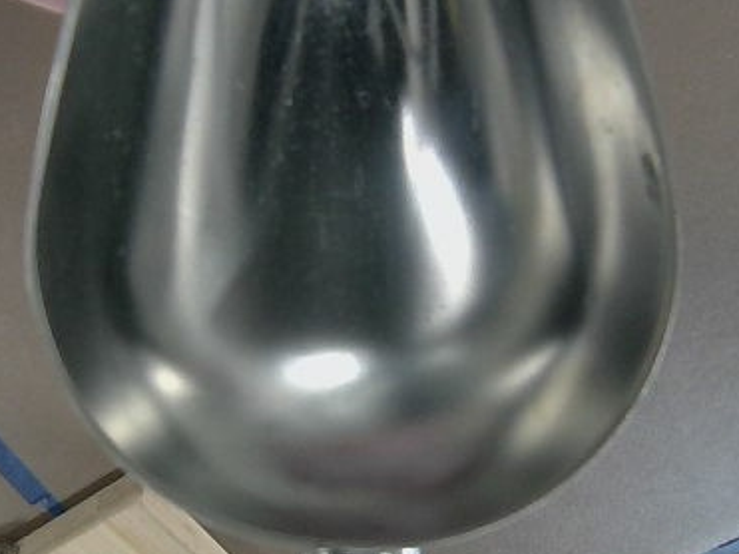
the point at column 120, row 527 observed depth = 0.34 meters
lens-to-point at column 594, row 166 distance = 0.11 meters
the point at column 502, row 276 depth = 0.10 meters
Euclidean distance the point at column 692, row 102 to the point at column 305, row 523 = 0.26 meters
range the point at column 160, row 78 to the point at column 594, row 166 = 0.05 meters
